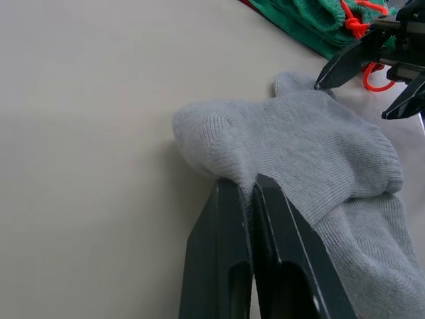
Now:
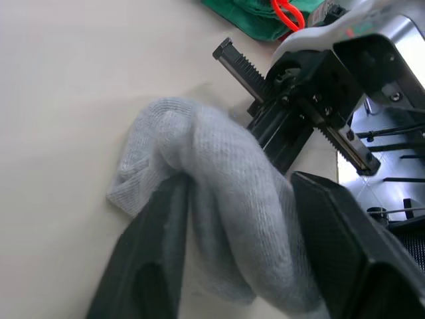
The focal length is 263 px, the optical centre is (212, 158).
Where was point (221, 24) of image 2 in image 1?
[317, 58]
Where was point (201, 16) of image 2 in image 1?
[302, 50]
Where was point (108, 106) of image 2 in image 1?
[246, 80]
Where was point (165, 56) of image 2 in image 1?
[281, 65]
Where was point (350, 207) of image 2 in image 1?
on the gripper
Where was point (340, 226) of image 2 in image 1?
on the gripper
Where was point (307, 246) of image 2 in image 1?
on the gripper
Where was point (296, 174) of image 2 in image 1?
on the gripper
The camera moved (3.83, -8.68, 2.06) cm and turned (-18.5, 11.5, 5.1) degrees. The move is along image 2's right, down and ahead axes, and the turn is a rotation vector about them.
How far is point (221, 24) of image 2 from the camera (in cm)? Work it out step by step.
Match in image 1: (317, 58)
Lens distortion: small
Corrected for the turn = (317, 58) rotated by (18.5, -11.5, -5.1) degrees = (260, -55)
Shift in y = -55 - 24 = -79 px
Pixels from centre = -55 - 158 = -213 px
Depth = (focal length * move down - pixels from centre * move ahead) / shift = (263 * (-8.68) - (-213) * 2.06) / (-79) = (-2282.84 - (-438.78)) / (-79) = -1844.06 / (-79) = 23.3 cm
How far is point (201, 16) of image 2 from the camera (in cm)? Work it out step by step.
Match in image 1: (302, 50)
Lens distortion: small
Corrected for the turn = (302, 50) rotated by (18.5, -11.5, -5.1) degrees = (243, -67)
Shift in y = -67 - 16 = -83 px
Pixels from centre = -67 - 158 = -225 px
Depth = (focal length * move down - pixels from centre * move ahead) / shift = (263 * (-8.68) - (-225) * 2.06) / (-83) = (-2282.84 - (-463.5)) / (-83) = -1819.34 / (-83) = 21.9 cm
